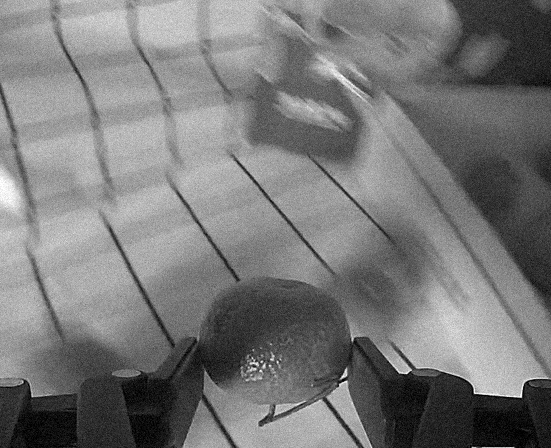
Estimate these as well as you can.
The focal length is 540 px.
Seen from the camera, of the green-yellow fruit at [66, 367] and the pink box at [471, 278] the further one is the pink box.
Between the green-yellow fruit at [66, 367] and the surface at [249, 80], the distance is 9.3 in.
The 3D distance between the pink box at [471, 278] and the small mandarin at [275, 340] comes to 5.7 in.
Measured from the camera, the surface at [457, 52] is 11.9 in away.
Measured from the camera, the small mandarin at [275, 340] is 5.0 in away.
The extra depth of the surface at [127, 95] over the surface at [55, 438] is 7.9 in.
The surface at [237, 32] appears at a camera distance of 13.5 in.
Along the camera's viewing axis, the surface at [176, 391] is 4.1 in out.
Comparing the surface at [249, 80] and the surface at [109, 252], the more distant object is the surface at [249, 80].
